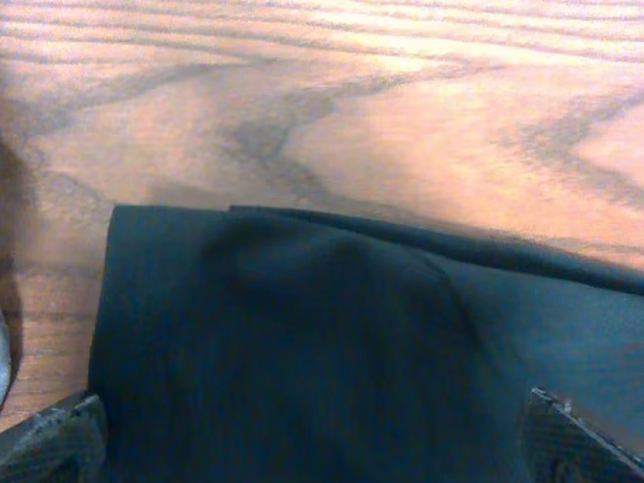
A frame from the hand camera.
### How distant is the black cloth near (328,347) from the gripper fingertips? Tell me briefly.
The black cloth near (328,347) is located 4.6 centimeters from the end effector's fingertips.

